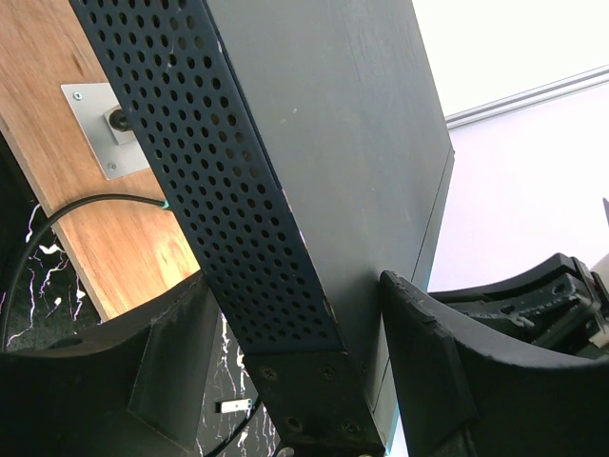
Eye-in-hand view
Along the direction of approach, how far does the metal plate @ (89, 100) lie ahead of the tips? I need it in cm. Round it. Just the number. 27
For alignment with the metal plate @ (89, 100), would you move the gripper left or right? left
